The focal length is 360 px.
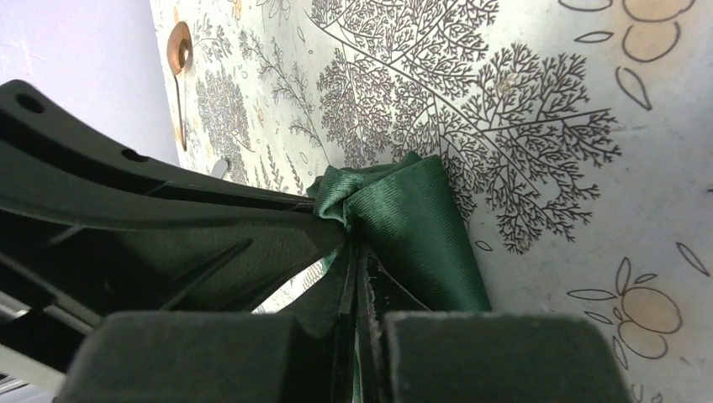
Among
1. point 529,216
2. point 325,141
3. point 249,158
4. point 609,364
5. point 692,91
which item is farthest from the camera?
point 249,158

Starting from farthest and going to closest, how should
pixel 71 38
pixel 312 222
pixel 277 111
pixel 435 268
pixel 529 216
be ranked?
pixel 71 38
pixel 277 111
pixel 312 222
pixel 435 268
pixel 529 216

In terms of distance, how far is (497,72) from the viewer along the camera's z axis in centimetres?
8.9

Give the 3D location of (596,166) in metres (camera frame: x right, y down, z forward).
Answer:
(0.050, -0.008, 0.076)

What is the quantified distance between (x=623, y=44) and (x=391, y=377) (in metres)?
0.073

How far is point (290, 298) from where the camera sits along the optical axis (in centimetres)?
26.2

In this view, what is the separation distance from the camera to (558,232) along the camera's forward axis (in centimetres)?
8.6

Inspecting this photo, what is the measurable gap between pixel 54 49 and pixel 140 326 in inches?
23.86

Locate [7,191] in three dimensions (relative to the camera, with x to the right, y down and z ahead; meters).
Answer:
(-0.087, -0.003, 0.089)

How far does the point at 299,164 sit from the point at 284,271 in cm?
7.7

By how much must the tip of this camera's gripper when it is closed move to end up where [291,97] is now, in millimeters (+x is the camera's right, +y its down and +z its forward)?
(-34, -74, 37)

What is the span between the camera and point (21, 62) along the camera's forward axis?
1.484ft

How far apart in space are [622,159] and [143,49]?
60.8cm

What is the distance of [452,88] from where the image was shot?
10.2cm

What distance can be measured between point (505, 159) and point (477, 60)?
0.027 meters

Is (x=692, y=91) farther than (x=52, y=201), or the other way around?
(x=52, y=201)

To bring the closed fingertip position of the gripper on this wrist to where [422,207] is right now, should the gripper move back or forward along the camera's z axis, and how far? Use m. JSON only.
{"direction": "back", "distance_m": 0.039}

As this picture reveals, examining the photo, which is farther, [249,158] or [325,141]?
[249,158]

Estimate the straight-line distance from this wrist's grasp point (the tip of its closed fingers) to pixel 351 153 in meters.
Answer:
0.040

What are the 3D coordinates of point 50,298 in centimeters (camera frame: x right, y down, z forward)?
(-8.9, 2.7, 10.3)

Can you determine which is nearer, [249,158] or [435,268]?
[435,268]

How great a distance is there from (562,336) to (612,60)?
0.062 m

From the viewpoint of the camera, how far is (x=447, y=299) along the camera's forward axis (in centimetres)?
11.1

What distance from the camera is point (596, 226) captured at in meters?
0.079

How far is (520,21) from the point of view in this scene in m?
0.081

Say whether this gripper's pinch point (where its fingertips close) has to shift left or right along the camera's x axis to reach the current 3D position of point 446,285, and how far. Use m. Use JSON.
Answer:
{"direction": "right", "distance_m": 0.027}

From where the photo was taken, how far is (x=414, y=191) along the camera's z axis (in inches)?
4.37
